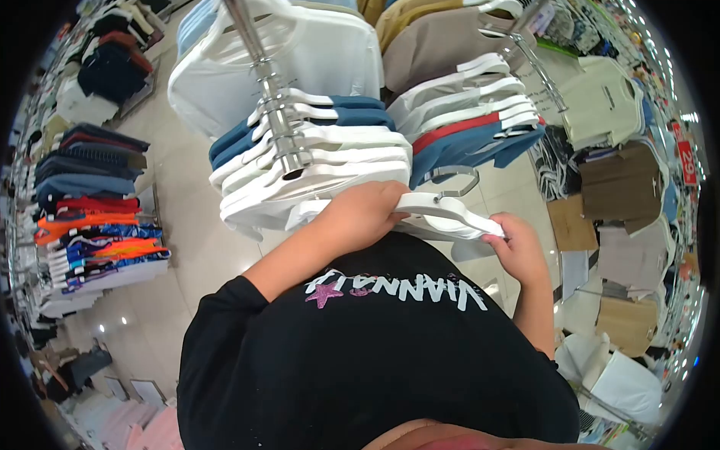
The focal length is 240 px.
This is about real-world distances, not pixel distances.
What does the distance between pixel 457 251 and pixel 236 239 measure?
4.779ft

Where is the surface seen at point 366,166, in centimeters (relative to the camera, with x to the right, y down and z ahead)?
(1.4, -11.5, 45.8)

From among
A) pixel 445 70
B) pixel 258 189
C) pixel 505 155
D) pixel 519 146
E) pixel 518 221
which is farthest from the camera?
pixel 505 155

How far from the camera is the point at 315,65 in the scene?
429mm

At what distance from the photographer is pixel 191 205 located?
1.518 metres

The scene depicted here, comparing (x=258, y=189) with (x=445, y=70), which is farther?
(x=445, y=70)

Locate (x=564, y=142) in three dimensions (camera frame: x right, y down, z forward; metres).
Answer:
(1.811, -0.754, 1.380)

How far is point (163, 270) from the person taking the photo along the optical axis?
46.31 inches

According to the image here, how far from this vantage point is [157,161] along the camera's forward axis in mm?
1511

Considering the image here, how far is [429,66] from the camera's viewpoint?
512 mm

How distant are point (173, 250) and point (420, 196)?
6.723 ft

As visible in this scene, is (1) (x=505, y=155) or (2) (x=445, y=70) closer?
(2) (x=445, y=70)

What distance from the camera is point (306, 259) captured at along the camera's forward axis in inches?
12.07

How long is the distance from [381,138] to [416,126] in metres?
0.171

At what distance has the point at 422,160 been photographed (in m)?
0.591

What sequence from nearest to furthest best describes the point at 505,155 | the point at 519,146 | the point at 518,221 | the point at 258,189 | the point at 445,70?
the point at 518,221 → the point at 258,189 → the point at 445,70 → the point at 519,146 → the point at 505,155

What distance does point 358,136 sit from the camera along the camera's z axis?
0.436 meters

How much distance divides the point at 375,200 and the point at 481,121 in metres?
0.383

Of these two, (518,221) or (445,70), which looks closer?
(518,221)

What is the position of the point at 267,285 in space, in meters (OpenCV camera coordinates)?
(-0.130, 0.085, 0.305)

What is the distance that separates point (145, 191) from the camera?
1.443 meters

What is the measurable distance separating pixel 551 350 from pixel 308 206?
53.0 centimetres

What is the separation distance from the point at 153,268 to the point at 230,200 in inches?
50.53
